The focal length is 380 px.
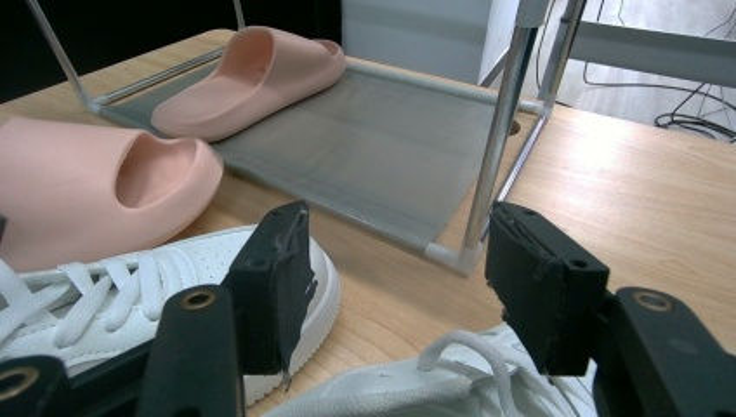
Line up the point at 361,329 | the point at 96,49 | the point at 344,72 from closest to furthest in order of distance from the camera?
1. the point at 361,329
2. the point at 344,72
3. the point at 96,49

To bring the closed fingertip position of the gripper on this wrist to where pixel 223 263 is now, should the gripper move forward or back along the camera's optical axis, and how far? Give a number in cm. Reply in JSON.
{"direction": "forward", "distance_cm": 8.7}

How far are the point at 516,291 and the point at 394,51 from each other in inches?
75.26

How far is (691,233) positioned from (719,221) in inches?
1.29

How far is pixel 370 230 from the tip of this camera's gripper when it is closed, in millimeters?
186

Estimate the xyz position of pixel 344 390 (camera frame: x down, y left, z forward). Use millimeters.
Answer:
(54, 7, 111)

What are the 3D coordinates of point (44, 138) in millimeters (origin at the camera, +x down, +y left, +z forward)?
(-46, 216, 250)

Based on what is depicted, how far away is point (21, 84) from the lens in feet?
3.25

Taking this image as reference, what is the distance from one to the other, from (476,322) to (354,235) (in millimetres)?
110

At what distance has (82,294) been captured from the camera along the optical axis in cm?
16.8

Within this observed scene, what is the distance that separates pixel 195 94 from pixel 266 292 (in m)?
0.40

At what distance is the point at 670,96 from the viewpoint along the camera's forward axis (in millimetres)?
1771

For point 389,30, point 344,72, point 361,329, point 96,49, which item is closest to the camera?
point 361,329

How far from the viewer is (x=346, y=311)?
0.25m

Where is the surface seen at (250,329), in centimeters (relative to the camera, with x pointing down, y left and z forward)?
(2.4, 2.3, 7.4)

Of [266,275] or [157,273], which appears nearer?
[266,275]

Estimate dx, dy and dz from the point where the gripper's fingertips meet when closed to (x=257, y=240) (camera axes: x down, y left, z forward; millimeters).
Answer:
(1, 33, -29)

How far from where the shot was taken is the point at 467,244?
0.25m

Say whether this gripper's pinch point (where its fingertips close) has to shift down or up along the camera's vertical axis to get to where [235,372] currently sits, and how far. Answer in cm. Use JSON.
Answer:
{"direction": "down", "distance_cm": 1.7}

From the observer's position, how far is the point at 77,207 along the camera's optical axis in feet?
0.77

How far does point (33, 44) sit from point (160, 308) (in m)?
1.22

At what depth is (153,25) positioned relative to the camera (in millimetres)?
1196

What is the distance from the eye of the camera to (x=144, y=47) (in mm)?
1194

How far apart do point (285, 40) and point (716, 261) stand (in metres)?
0.43

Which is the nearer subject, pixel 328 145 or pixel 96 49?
pixel 328 145

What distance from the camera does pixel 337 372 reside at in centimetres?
21.7

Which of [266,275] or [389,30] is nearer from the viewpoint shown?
[266,275]
